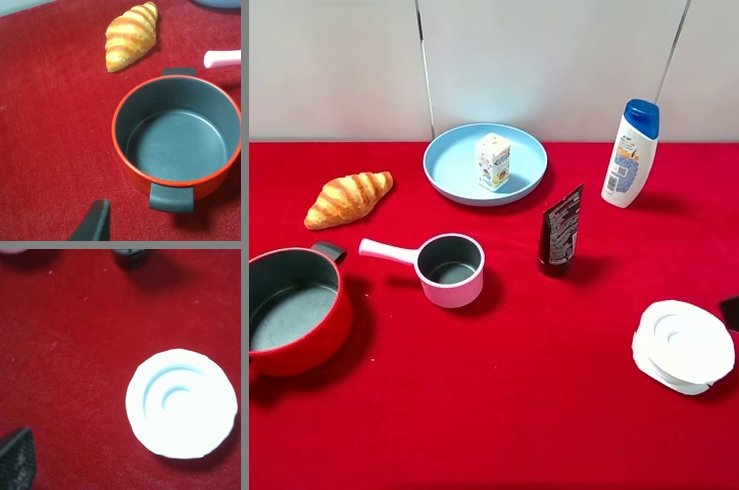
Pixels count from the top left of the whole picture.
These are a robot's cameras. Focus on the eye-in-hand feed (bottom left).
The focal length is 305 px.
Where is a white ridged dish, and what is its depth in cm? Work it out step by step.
Position in the image: (182, 402)
Endpoints: (128, 387), (234, 422)
Apparent span = √((234 − 128)² + (422 − 387)²) = 112 px
Physical span ≈ 10.2 cm
Distance from the camera = focal length × physical span ÷ apparent span = 305 × 10.2 ÷ 112 = 27.8 cm
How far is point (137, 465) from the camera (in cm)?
30.9
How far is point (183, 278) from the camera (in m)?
0.349
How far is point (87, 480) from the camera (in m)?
0.307
